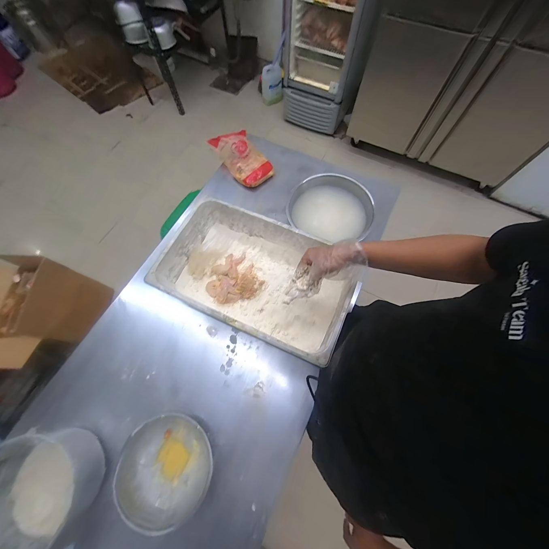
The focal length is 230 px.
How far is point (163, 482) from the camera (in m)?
0.526
